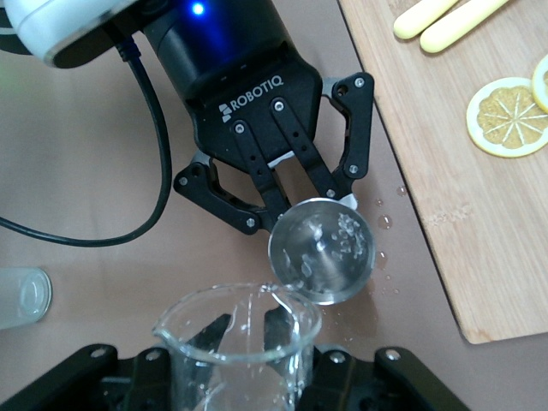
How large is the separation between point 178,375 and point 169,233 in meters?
0.279

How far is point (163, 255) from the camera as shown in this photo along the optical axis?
361mm

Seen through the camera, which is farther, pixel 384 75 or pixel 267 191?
pixel 384 75

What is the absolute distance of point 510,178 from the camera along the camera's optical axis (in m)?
0.237

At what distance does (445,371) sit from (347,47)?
0.291 m

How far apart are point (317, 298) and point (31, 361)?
1.448 ft

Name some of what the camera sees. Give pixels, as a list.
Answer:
- clear glass beaker (239, 342)

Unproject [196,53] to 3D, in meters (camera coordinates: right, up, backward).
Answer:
(-0.040, 0.077, -0.165)

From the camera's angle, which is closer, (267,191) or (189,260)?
(267,191)

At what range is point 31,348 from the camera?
1.373 ft

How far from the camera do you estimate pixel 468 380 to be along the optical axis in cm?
24.7

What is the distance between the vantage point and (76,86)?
1.460ft

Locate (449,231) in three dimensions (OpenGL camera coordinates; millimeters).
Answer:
(130, -18, -247)

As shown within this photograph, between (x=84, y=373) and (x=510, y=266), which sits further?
(x=510, y=266)

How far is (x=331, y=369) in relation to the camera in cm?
10.4

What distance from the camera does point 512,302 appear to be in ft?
0.748

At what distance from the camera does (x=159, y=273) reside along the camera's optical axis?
360 mm

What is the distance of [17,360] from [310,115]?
495 mm
